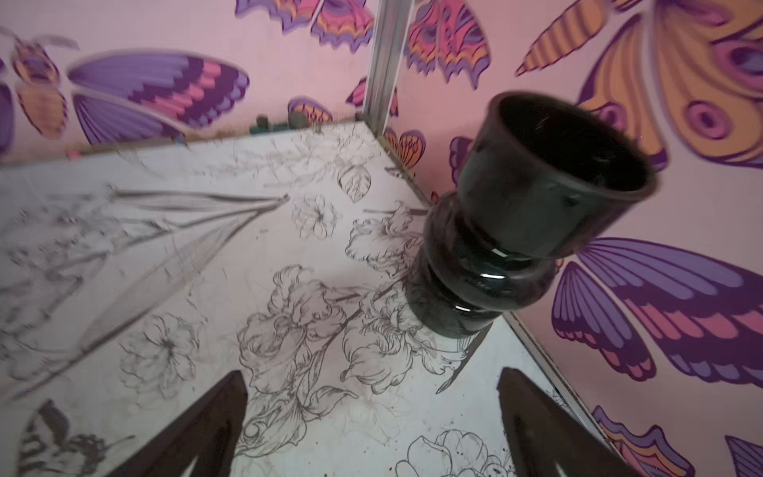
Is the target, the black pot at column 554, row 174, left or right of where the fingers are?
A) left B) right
B) right
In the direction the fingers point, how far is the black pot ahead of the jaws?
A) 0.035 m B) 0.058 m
B) 0.058 m
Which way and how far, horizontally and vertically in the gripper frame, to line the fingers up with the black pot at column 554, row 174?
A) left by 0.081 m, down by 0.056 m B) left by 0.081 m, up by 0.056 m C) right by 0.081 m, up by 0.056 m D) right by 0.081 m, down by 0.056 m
C) right by 0.081 m, up by 0.056 m
